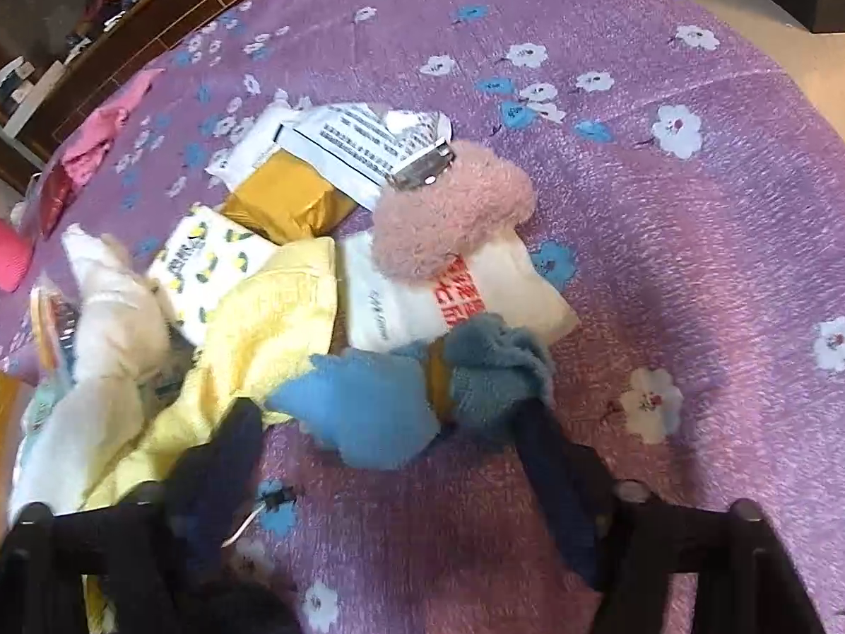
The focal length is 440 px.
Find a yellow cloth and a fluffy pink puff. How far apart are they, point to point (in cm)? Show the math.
Yellow cloth: pixel (263, 330), depth ≈ 15.1 cm
Fluffy pink puff: pixel (432, 225), depth ≈ 13.8 cm
Gap in the image plane ≈ 6.9 cm
Depth gap = 15.1 − 13.8 = 1.3 cm
Total distance = √(gap in the image plane² + depth gap²) = √(6.9² + 1.3²) = 7.0 cm
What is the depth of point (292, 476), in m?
0.152
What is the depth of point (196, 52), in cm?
45.0
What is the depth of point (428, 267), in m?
0.144
